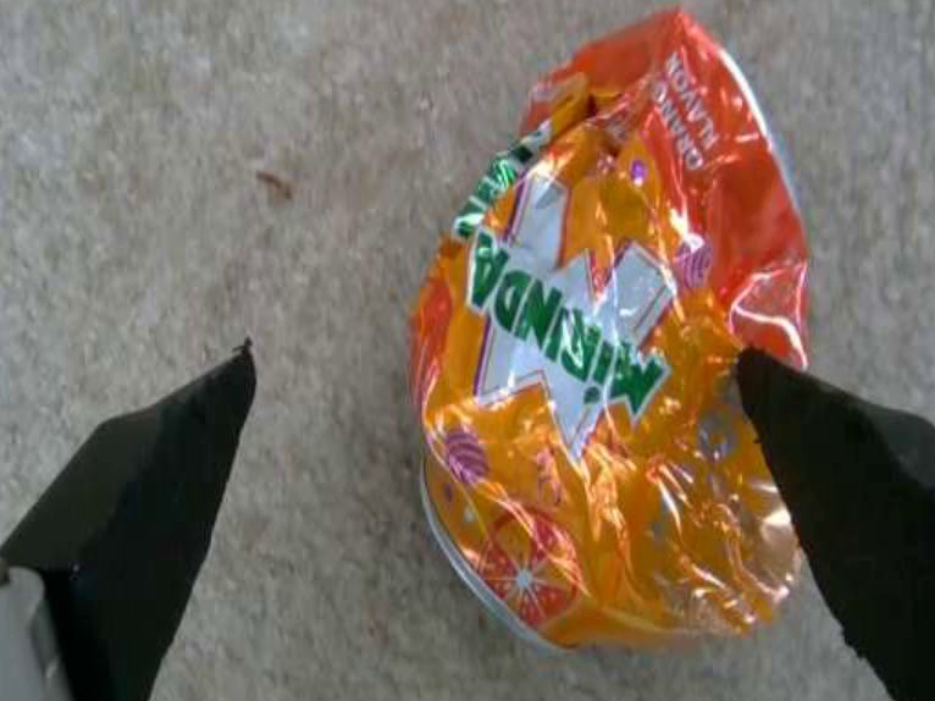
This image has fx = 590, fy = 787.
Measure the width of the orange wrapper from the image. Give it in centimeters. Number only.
8.4

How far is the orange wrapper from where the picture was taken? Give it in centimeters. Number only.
11.6

